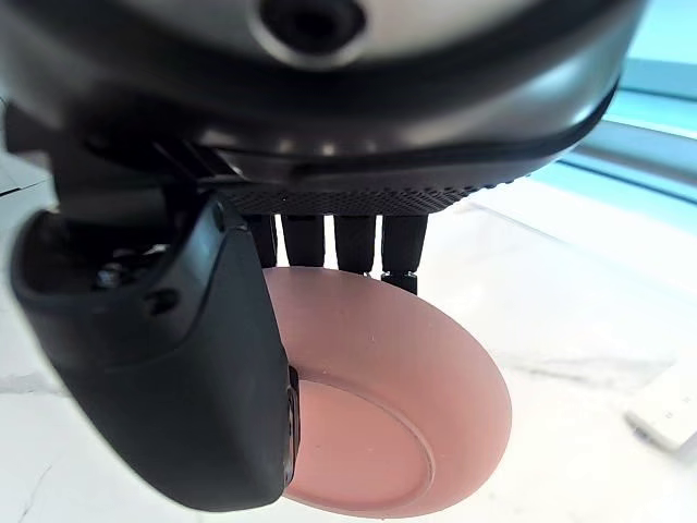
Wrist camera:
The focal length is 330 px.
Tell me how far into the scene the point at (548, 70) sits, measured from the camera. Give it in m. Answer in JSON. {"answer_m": 0.047}
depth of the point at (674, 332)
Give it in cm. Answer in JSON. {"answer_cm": 44.7}
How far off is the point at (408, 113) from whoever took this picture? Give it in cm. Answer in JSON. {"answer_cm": 5.3}
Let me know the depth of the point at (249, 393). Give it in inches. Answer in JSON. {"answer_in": 2.5}
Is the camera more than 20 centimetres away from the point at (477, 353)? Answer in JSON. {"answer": false}
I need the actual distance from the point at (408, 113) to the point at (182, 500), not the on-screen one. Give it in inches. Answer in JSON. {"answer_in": 3.3}
